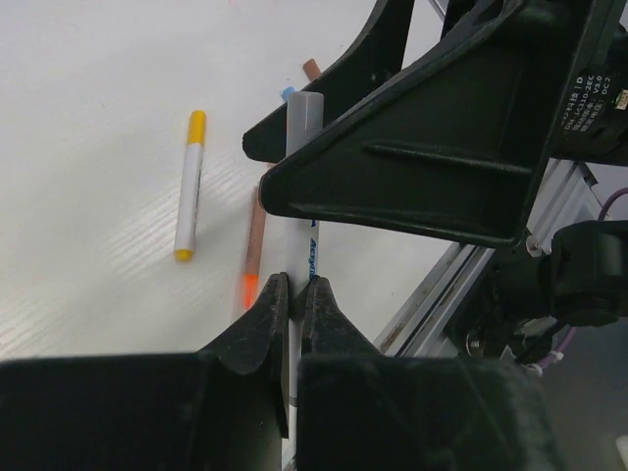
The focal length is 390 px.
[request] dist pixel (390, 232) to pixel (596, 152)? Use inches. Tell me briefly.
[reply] Somewhere around 8.9in.
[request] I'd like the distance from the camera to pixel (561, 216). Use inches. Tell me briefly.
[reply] Approximately 21.1in.
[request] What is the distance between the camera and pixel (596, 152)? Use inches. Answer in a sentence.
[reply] Pixel (596, 152) sits about 6.5in away.
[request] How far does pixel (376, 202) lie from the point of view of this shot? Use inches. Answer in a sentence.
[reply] It's 4.7in away.
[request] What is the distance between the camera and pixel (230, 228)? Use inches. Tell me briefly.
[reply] Around 12.0in.
